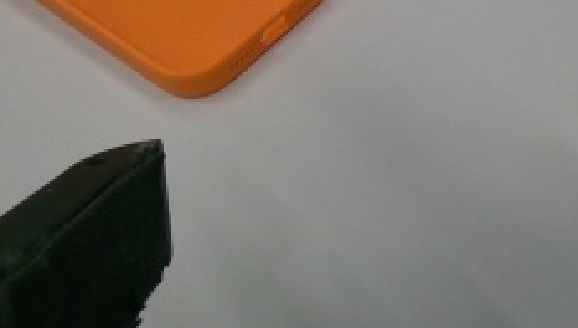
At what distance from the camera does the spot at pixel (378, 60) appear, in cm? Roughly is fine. 17
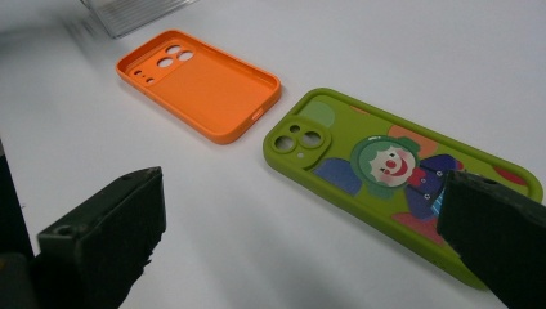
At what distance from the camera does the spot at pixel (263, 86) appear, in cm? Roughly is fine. 23
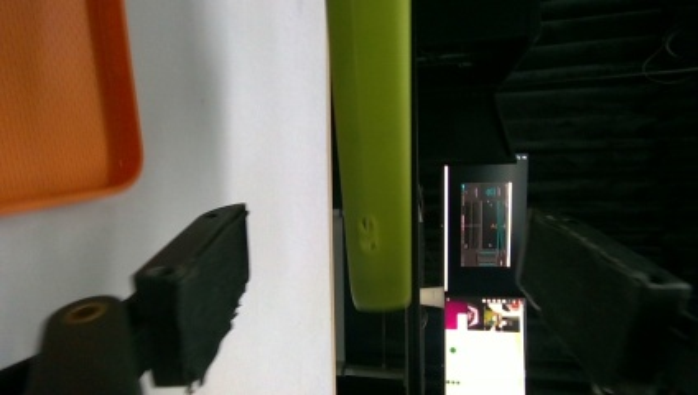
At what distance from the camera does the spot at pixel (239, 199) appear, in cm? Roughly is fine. 22
